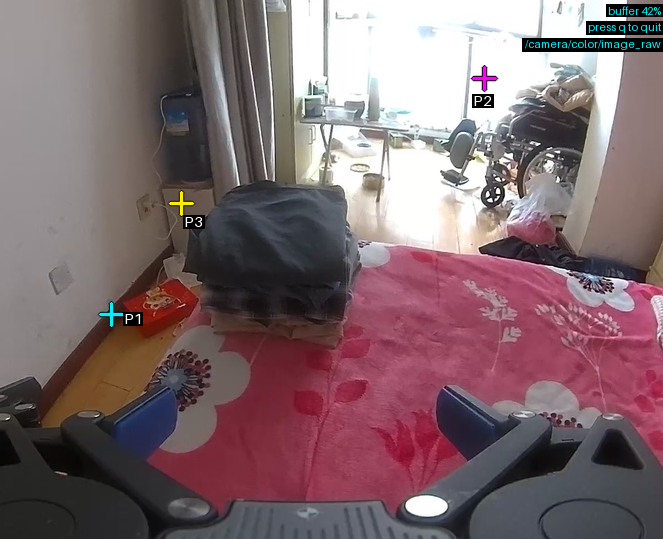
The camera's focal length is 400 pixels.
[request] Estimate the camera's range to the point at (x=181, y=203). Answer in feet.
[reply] 5.3 feet
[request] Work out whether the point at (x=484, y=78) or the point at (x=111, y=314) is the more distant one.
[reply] the point at (x=484, y=78)
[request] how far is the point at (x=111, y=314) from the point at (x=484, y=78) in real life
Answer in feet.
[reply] 10.3 feet
